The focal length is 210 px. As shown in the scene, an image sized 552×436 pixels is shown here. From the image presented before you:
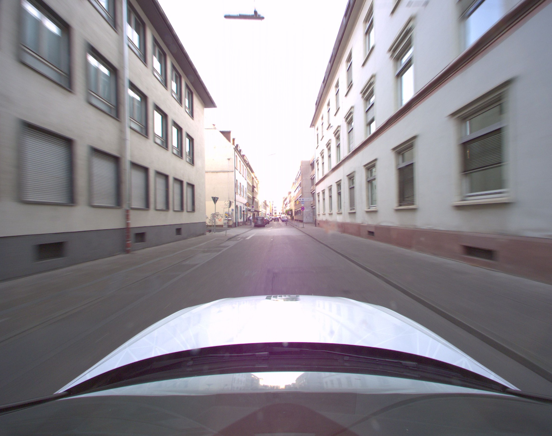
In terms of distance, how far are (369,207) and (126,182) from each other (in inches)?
482

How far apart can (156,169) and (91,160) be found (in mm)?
3818

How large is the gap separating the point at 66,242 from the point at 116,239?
1.88 metres

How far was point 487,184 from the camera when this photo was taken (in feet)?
19.6

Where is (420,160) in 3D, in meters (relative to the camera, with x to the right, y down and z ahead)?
(5.13, -2.04, 7.55)

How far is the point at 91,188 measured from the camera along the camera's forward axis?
6936 millimetres

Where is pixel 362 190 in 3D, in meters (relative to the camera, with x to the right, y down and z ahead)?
(5.11, -1.60, 12.80)

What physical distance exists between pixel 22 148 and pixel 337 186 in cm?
1752

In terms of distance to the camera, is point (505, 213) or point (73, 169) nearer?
point (505, 213)

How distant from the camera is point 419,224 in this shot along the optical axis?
7672mm

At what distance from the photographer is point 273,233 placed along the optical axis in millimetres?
19653

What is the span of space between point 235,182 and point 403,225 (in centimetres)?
2495

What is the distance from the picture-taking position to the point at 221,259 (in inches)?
307

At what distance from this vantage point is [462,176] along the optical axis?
19.6 ft

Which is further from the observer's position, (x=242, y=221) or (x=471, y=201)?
(x=242, y=221)

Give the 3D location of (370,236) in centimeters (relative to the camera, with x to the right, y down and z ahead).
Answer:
(513, 113, 1176)

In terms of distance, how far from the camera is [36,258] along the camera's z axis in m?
5.41

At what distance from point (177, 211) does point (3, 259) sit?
27.0 ft

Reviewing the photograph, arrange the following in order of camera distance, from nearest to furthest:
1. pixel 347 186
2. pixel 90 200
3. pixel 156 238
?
1. pixel 90 200
2. pixel 156 238
3. pixel 347 186

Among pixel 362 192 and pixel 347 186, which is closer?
pixel 362 192

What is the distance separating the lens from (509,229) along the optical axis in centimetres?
471

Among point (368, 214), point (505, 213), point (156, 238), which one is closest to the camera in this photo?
point (505, 213)

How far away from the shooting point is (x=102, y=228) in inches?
290
